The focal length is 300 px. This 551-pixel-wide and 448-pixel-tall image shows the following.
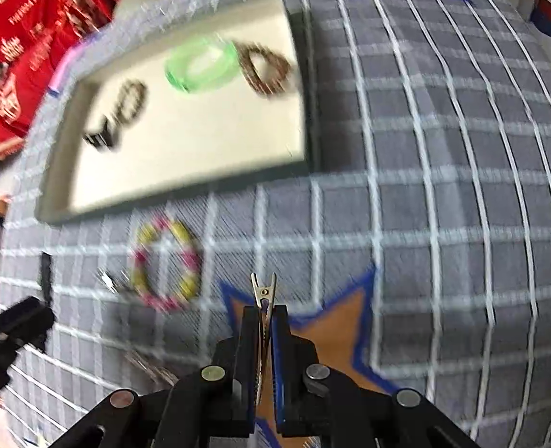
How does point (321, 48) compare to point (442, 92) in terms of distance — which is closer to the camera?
point (442, 92)

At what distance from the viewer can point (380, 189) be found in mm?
189

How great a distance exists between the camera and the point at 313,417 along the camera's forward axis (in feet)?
0.192

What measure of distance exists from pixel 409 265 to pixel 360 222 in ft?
0.140

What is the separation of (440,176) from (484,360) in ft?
0.414

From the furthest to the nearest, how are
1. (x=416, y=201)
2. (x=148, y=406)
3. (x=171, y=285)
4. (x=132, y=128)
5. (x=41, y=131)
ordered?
(x=41, y=131), (x=132, y=128), (x=171, y=285), (x=416, y=201), (x=148, y=406)

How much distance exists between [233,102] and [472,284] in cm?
23.2

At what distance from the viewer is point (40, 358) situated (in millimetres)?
240

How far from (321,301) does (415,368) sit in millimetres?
76

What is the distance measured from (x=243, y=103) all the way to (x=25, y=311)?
250 mm

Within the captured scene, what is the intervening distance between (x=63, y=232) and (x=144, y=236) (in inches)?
5.33

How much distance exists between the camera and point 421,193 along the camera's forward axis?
0.180m

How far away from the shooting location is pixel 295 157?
175mm

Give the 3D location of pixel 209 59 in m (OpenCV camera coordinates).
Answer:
(-0.066, -0.172, 0.267)

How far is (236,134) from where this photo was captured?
0.229 m

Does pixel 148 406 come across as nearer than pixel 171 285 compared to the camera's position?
Yes

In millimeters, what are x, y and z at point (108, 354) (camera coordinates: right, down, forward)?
(-149, 115, 213)

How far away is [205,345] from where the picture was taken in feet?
0.633

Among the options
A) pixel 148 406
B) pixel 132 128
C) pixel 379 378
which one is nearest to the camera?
pixel 148 406

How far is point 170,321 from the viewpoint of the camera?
0.671 feet

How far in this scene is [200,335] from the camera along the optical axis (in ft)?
0.643

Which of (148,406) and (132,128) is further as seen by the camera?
(132,128)

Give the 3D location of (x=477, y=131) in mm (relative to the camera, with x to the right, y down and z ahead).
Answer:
(154, -72, 178)
